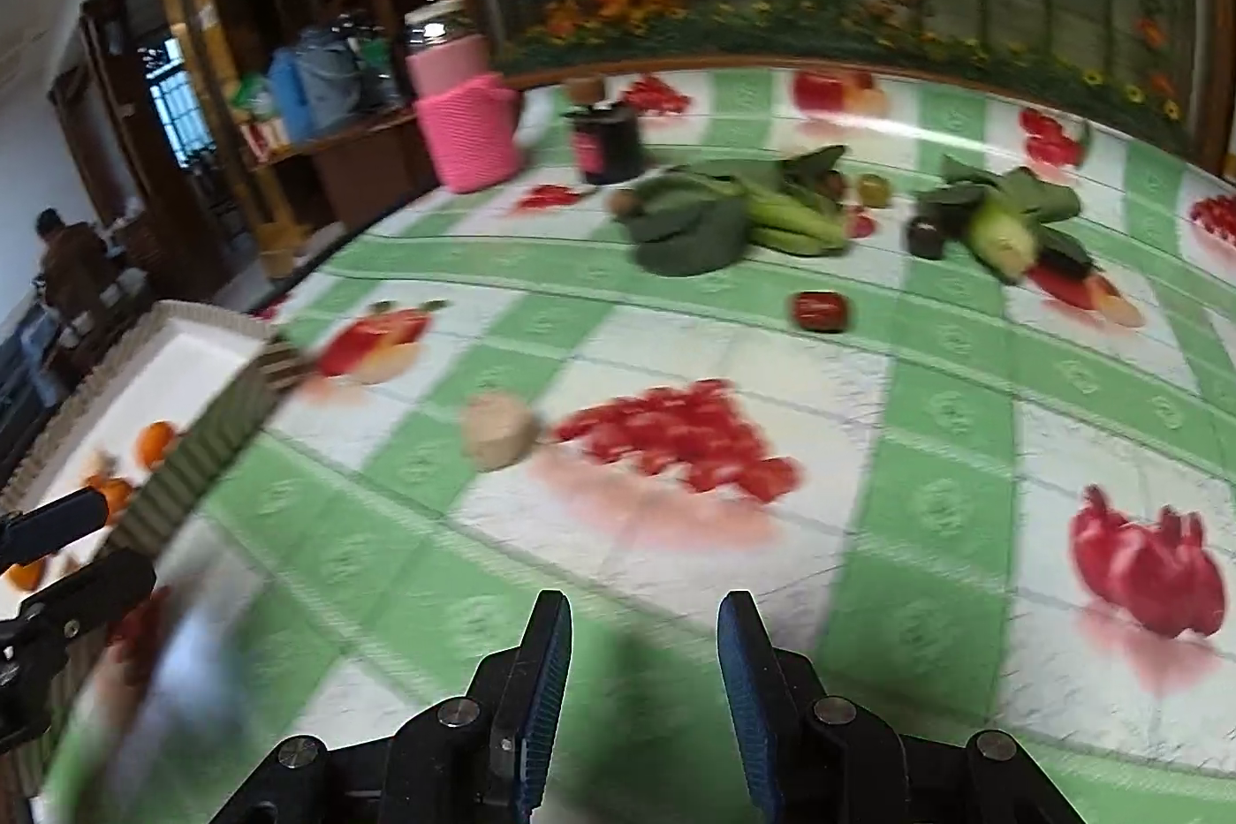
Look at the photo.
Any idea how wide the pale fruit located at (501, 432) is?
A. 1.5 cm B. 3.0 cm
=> B.
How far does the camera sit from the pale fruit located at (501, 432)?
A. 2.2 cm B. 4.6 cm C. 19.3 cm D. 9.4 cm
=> C.
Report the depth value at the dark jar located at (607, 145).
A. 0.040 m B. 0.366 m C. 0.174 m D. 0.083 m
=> B.
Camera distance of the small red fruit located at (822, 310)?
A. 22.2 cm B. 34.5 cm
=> A.
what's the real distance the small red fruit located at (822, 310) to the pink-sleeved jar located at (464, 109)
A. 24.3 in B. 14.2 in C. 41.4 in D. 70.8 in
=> B.
